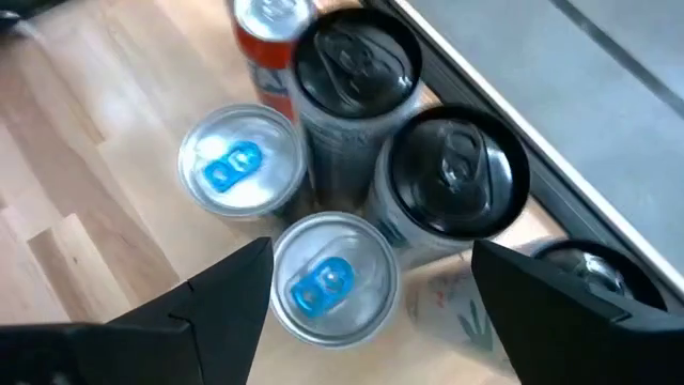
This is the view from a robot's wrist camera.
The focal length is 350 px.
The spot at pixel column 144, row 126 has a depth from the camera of 338 mm.
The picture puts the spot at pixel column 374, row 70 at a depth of 138 mm.
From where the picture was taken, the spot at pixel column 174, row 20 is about 375 mm away.
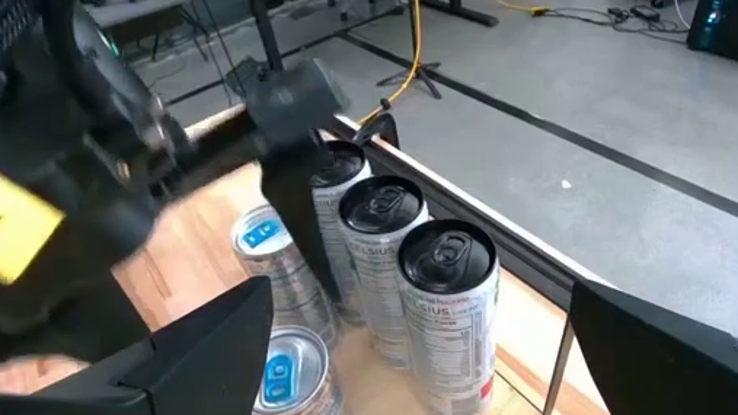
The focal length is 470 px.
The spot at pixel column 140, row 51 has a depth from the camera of 3389 mm.
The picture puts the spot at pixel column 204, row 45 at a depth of 3445 mm.
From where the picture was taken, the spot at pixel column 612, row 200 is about 1716 mm away.
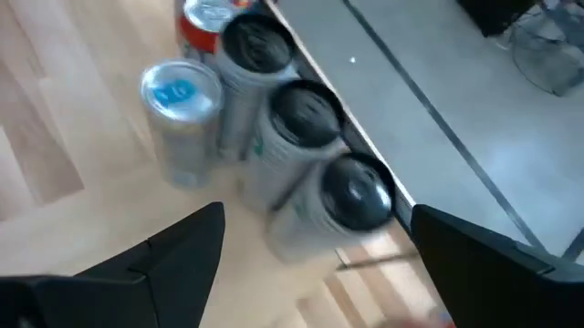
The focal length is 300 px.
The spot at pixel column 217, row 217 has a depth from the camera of 94 mm.
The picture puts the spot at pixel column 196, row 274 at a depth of 81 mm.
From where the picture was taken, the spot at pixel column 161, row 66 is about 200 mm away.
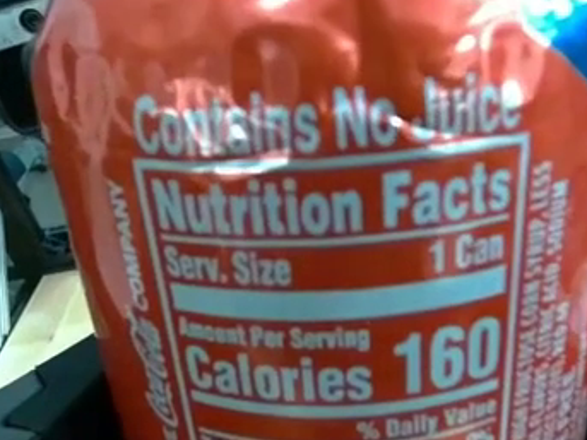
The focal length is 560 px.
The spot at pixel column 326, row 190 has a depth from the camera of 49 mm.
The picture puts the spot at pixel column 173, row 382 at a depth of 60 mm.
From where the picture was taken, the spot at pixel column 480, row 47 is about 48 mm away.
